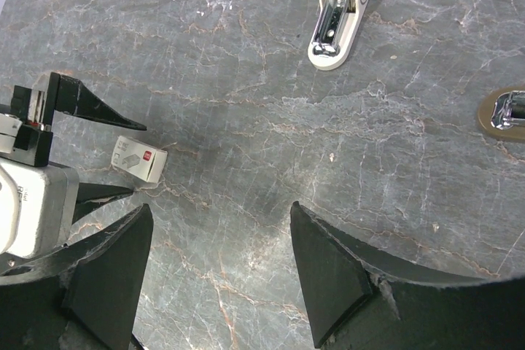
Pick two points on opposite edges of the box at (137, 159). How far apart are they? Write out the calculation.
True size ~ 3.2 cm
Edge pixels: (132, 175), (144, 143)
Size in the image = sqrt((144 - 132)**2 + (175 - 143)**2) = 34 px
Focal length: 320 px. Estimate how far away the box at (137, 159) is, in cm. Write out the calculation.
Distance = focal length * true size / size in the image = 320 * 3.2 / 34 = 30.1 cm
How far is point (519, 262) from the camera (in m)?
0.158
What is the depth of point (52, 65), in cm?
42.8
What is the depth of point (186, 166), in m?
0.280
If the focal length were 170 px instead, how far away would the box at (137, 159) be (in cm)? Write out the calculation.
Distance = focal length * true size / size in the image = 170 * 3.2 / 34 = 16.0 cm
